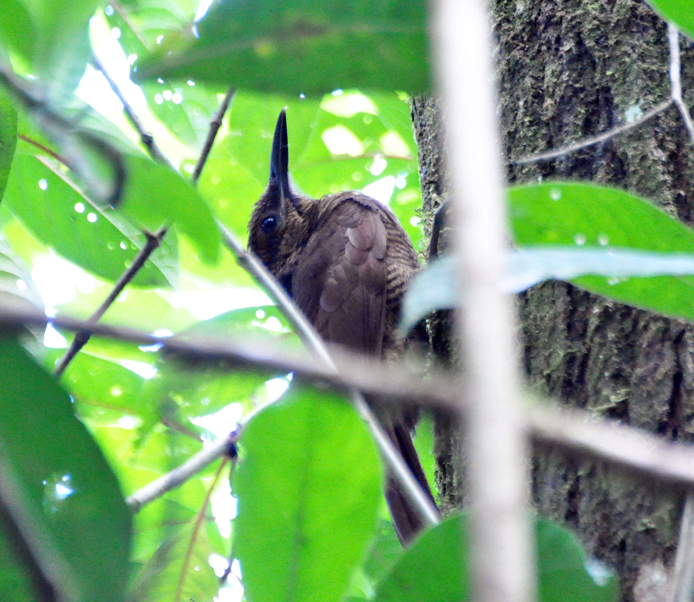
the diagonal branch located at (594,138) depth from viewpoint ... 67 cm
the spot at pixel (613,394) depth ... 72 cm
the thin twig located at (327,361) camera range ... 56 cm
